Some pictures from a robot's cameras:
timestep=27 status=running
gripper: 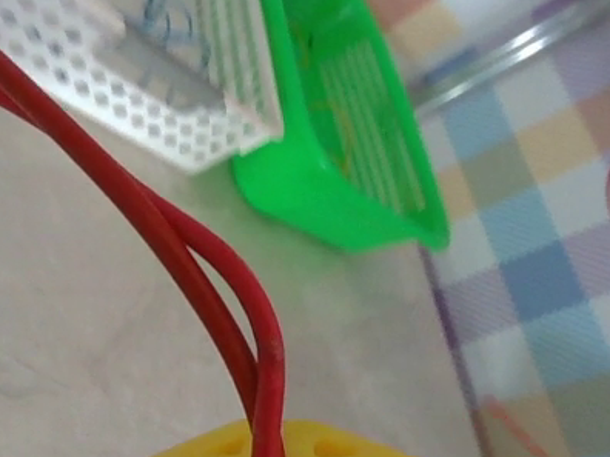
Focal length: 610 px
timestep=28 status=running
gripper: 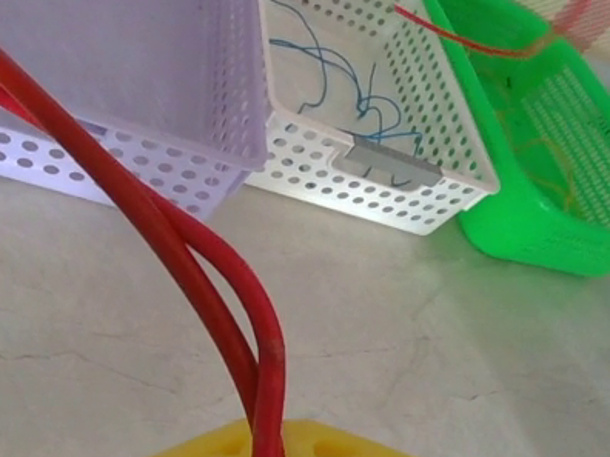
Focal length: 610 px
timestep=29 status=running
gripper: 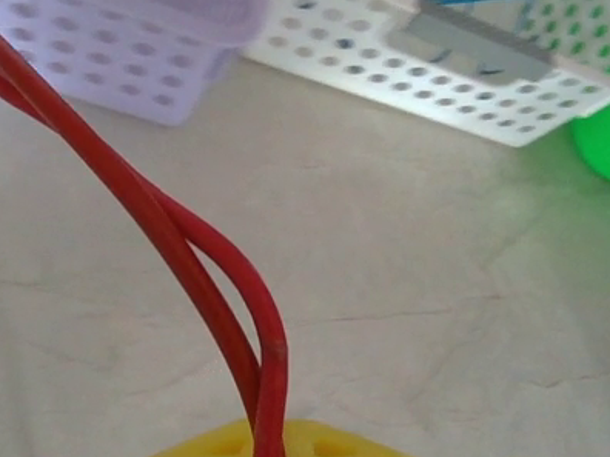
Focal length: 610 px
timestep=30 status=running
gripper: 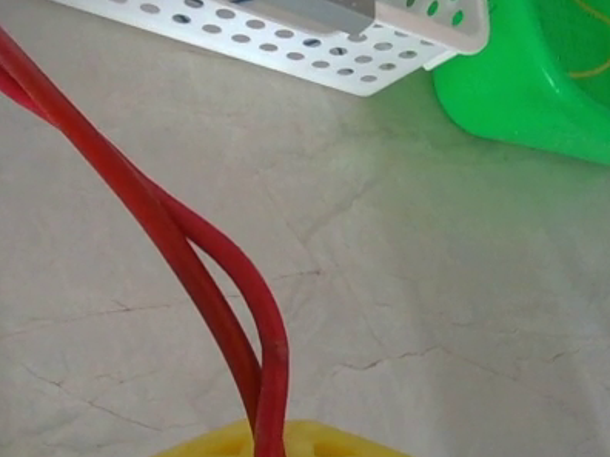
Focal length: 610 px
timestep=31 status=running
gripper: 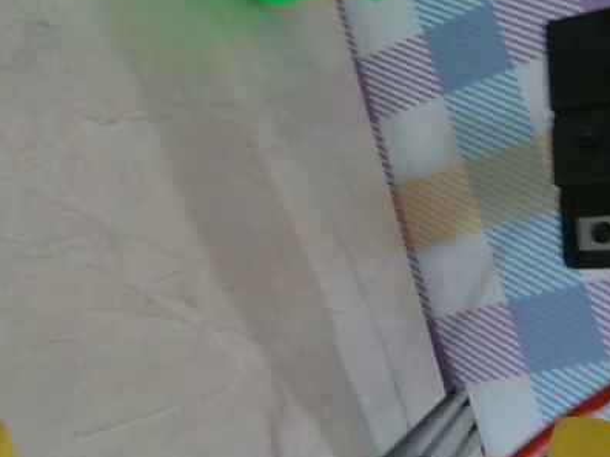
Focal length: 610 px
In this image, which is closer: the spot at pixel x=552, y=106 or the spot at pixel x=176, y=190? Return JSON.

{"answer": "spot at pixel x=552, y=106"}

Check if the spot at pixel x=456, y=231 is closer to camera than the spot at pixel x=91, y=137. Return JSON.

{"answer": false}

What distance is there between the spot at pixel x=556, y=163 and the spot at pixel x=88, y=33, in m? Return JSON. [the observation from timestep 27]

{"answer_m": 0.705}

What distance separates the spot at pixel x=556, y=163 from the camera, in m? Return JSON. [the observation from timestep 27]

{"answer_m": 0.848}

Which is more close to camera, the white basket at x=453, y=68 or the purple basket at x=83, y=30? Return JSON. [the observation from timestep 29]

{"answer": "purple basket"}

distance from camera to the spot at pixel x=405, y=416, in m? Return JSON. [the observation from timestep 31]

{"answer_m": 0.543}

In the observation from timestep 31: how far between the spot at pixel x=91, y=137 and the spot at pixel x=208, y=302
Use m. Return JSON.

{"answer_m": 0.108}

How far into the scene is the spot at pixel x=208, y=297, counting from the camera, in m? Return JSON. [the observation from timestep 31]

{"answer_m": 0.331}

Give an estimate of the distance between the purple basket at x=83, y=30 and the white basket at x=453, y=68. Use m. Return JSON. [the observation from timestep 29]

{"answer_m": 0.182}

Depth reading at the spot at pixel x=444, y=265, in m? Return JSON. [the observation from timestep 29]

{"answer_m": 0.326}

